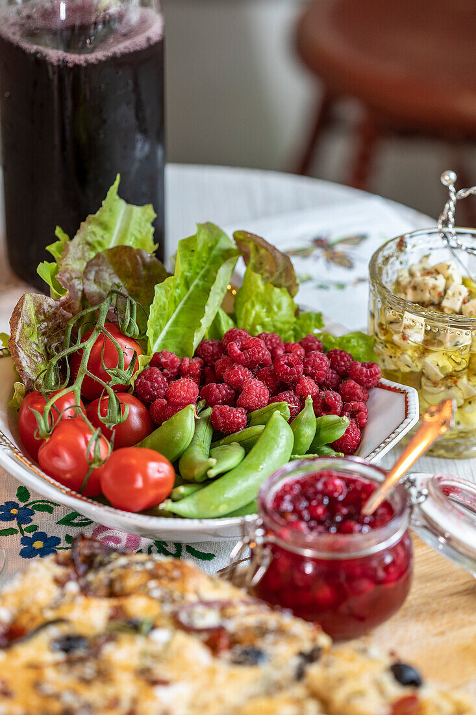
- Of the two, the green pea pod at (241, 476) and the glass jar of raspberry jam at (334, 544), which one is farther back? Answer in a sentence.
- The green pea pod sits farther back.
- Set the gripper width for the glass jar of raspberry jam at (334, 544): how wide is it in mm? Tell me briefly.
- Around 77 mm across.
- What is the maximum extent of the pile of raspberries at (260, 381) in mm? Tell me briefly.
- Looks like 137 mm.
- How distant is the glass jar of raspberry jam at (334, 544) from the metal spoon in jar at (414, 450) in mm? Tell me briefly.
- Roughly 78 mm in a straight line.
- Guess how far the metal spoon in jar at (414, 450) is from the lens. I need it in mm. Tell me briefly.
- About 589 mm from the camera.
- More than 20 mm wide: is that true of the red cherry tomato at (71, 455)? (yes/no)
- Yes
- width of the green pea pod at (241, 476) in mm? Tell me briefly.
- 19 mm
